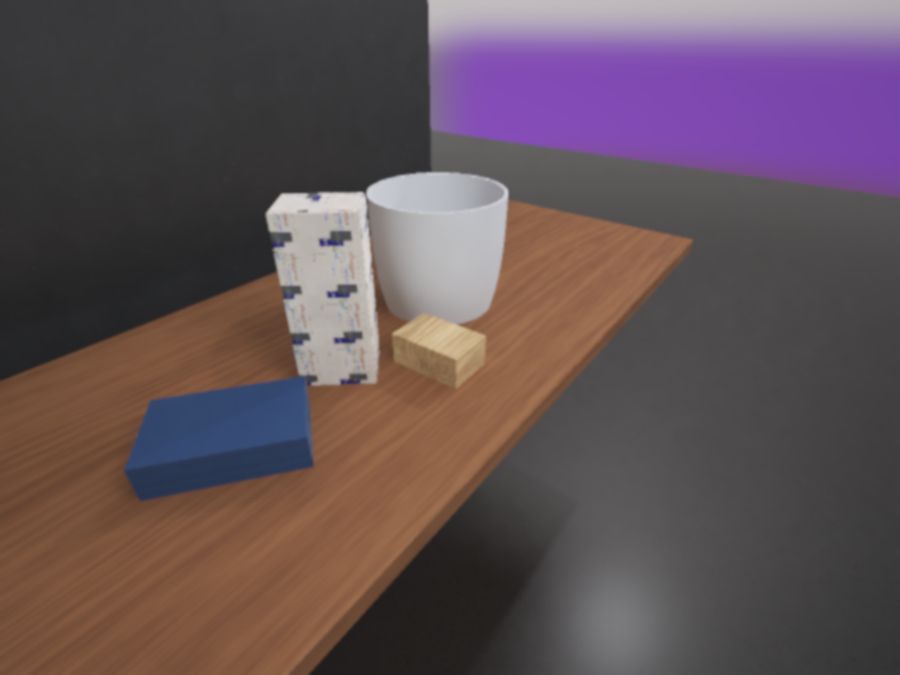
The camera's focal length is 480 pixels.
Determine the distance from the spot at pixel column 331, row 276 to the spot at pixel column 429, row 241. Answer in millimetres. 170mm
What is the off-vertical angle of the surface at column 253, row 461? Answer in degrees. 0°
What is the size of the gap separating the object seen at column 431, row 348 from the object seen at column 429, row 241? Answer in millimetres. 32mm
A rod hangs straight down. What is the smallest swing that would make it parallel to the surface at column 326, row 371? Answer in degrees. 0°
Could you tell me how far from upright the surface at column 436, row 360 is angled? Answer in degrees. 1°
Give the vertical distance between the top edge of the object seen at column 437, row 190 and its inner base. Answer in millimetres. 181mm
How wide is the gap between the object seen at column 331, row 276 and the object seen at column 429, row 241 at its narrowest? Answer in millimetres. 78mm
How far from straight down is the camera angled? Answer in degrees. 57°
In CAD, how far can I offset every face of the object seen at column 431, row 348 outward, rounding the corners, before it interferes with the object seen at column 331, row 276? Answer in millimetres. 22mm
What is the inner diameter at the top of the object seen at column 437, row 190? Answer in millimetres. 205mm
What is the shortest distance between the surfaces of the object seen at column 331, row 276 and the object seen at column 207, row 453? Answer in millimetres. 38mm
